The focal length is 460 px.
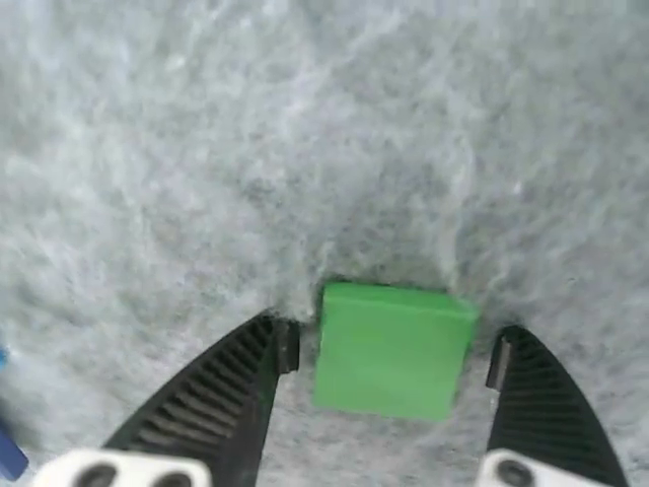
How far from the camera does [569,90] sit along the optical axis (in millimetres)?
85

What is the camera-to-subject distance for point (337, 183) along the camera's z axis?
0.098 meters

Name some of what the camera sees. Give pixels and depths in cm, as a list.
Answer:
- green square (390, 350): 11.1 cm

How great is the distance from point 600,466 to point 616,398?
53mm

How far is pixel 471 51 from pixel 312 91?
30 millimetres

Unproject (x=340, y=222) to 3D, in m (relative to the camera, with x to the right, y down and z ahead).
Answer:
(0.005, -0.003, 0.103)

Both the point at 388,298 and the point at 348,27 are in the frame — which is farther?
the point at 388,298

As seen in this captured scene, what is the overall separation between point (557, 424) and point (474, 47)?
7.0cm

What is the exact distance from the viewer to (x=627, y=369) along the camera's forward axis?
114mm

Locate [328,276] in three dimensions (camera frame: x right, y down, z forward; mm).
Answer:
(2, 9, 110)

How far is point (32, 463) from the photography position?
0.521 ft

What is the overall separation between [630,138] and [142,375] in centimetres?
13.2

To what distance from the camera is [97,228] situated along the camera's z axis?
11.0 cm

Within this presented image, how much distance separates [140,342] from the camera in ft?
0.413

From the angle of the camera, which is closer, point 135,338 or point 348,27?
point 348,27

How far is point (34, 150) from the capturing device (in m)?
0.102

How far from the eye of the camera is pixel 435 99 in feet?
0.288
